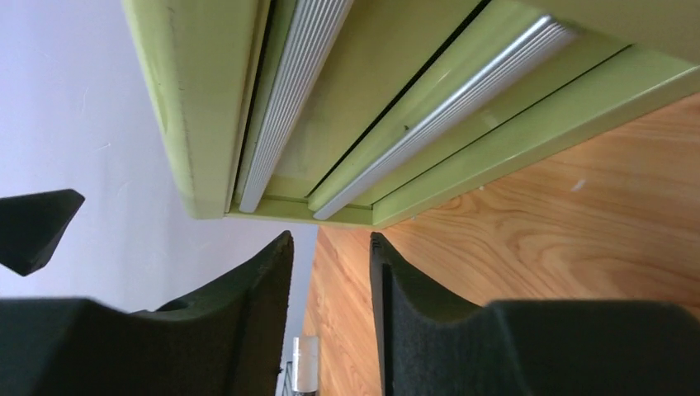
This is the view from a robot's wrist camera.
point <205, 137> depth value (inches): 6.0
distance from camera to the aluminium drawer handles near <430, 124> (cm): 15.0
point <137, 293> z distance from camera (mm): 562
